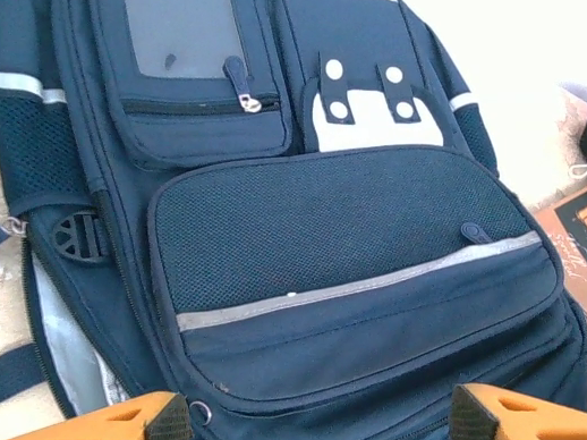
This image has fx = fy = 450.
the backpack at (274, 228) side relative to gripper (left/right): left
forward gap from the jaw tips along the gripper's pointing direction to the backpack at (274, 228) (inches): 6.4
